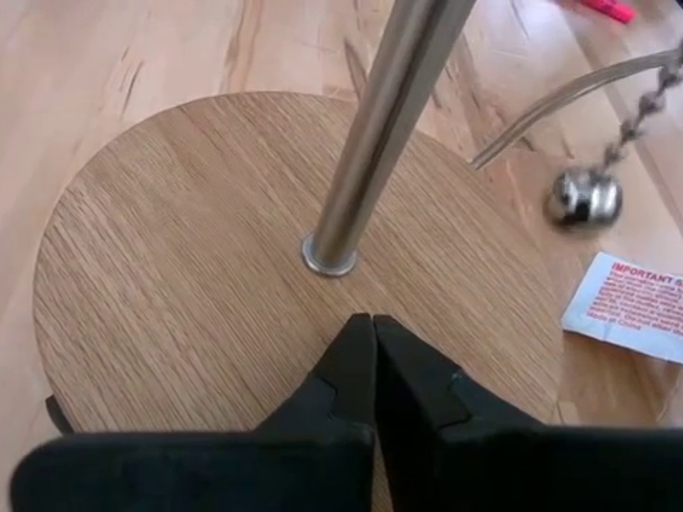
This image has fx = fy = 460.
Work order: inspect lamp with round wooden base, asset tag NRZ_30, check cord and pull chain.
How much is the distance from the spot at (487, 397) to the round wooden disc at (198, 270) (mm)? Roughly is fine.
74
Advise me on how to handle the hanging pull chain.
Pull it gently, without yanking.
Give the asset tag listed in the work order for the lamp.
The lamp's asset tag is NRZ_30.
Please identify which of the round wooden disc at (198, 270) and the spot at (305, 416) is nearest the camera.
spot at (305, 416)
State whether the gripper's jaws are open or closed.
The gripper's jaws are closed.
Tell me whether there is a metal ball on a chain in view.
Yes, there is.
